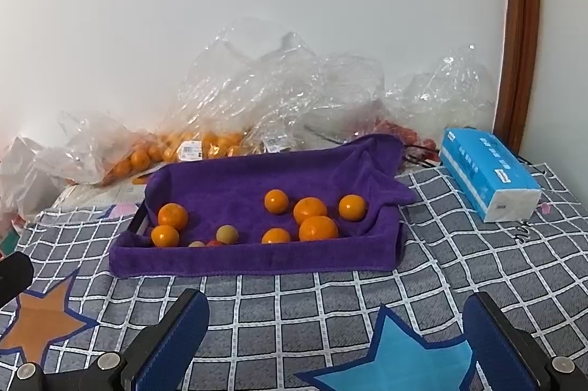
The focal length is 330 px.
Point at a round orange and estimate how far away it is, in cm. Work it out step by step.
Location: (316, 227)
Endpoints: (299, 229), (336, 226)
Span in pixels = sqrt((336 - 299)^2 + (229 - 226)^2) = 37 px
Actual span ≈ 4.1 cm
Depth = focal length * actual span / span in pixels = 330 * 4.1 / 37 = 36.6 cm
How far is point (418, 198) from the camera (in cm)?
44.7
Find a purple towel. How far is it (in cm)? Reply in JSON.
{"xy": [221, 192], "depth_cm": 47.5}
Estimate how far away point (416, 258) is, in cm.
34.8
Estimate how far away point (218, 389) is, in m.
0.23
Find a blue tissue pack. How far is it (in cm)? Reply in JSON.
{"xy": [495, 182], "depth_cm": 36.7}
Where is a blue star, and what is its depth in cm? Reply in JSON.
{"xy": [409, 390], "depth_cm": 23.4}
